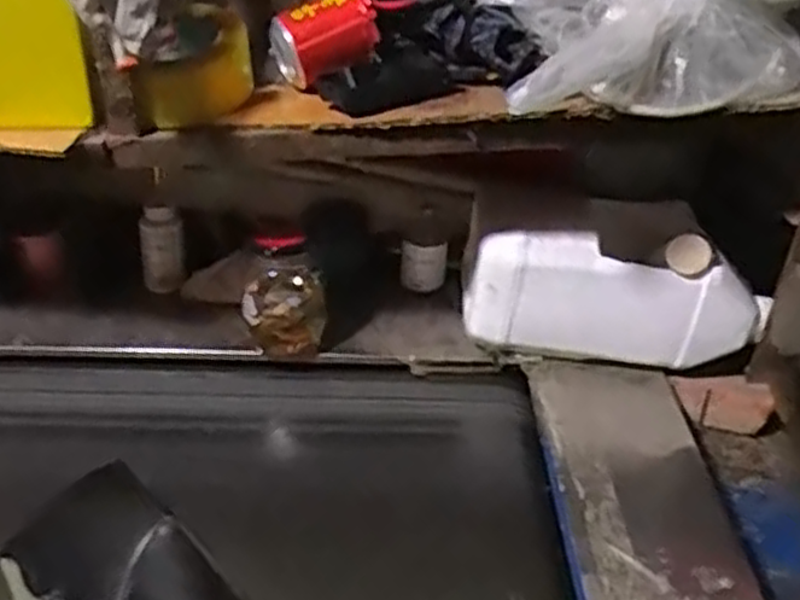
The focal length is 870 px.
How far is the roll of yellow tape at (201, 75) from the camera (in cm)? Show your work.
Opposite edges: (192, 4), (192, 126)
Real size: about 10.4 cm
Size in the image = 126 - 4 = 122 px
Distance = focal length * real size / size in the image = 870 * 10.4 / 122 = 74.2 cm
